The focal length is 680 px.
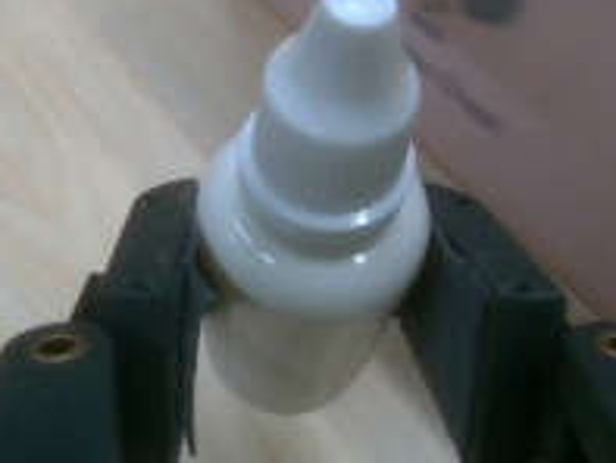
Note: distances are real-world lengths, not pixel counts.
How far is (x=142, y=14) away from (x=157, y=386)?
0.186m

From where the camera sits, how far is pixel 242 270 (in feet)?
0.254

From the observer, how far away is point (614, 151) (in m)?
0.146

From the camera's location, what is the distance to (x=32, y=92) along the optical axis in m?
0.208

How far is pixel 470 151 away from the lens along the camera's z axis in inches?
7.27

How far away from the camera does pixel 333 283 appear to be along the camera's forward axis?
7.6 centimetres

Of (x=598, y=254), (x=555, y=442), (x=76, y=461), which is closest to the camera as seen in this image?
(x=76, y=461)

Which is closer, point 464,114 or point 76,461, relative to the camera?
point 76,461

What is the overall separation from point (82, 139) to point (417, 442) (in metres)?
0.126

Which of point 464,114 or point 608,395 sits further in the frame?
point 464,114

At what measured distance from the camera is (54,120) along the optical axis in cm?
20.2

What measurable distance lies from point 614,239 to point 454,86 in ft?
0.168

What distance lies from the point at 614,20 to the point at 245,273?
9.1cm

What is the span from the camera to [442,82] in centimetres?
17.7

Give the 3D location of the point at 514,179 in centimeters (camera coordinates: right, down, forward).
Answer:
(5.1, -1.3, 17.6)

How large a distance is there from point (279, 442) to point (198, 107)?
0.103 m

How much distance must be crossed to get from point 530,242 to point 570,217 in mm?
20

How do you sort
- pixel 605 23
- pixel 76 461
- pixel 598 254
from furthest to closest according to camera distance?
pixel 598 254, pixel 605 23, pixel 76 461

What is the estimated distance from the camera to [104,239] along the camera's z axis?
184 mm

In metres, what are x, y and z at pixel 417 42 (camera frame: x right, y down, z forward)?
(0.027, -0.048, 0.174)

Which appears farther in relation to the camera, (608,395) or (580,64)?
(580,64)

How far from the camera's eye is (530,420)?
7.6 centimetres

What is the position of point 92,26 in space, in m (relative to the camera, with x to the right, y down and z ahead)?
(-0.074, -0.070, 0.223)
